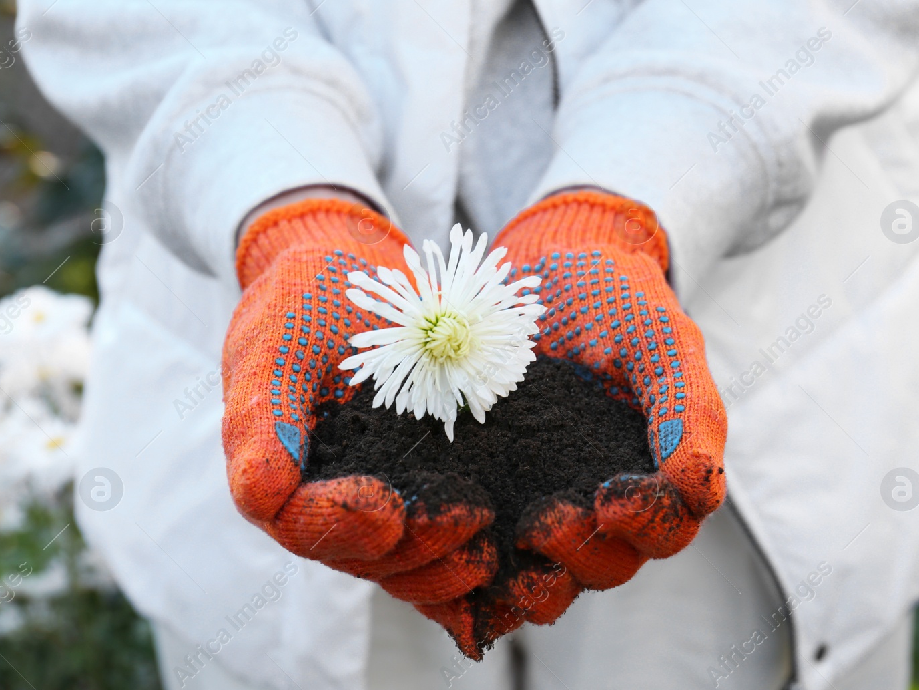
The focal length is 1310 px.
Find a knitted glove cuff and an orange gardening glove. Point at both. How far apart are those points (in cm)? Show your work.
Knitted glove cuff: at (589, 226), depth ≈ 58.1 cm
Orange gardening glove: at (634, 371), depth ≈ 54.3 cm
Offset in the image plane ≈ 6.6 cm
Depth offset = 58.1 - 54.3 = 3.8 cm
Distance = √(offset in the image plane² + depth offset²) = √(6.6² + 3.8²) = 7.6 cm
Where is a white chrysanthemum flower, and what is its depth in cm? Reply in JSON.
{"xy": [446, 330], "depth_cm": 53.3}
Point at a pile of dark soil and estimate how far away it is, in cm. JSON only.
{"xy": [492, 451], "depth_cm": 54.6}
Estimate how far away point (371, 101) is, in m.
0.628
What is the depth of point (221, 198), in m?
0.581
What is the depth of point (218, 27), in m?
0.617
